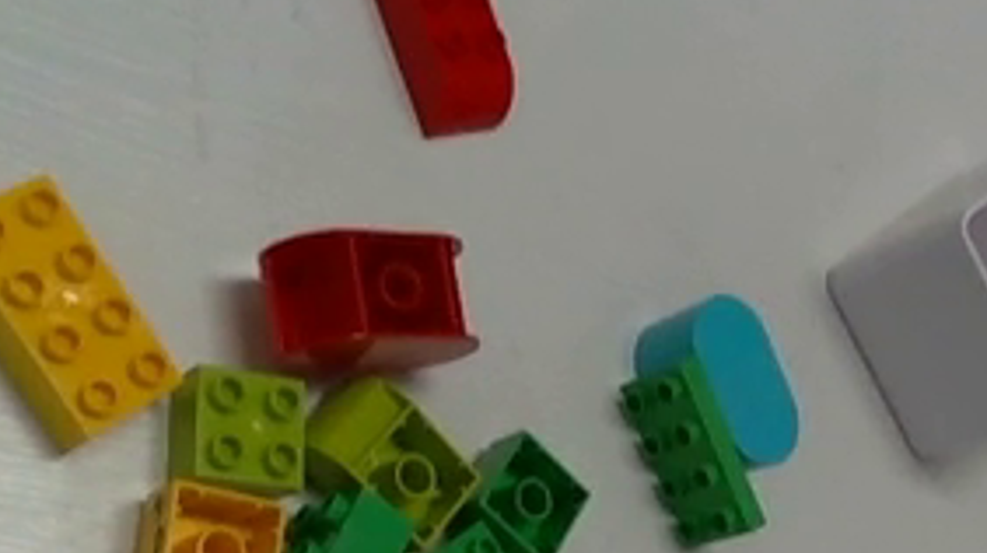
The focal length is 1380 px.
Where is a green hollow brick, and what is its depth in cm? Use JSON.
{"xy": [236, 418], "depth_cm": 37.1}
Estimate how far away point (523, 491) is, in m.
0.432
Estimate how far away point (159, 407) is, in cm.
37.7
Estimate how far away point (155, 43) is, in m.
0.400
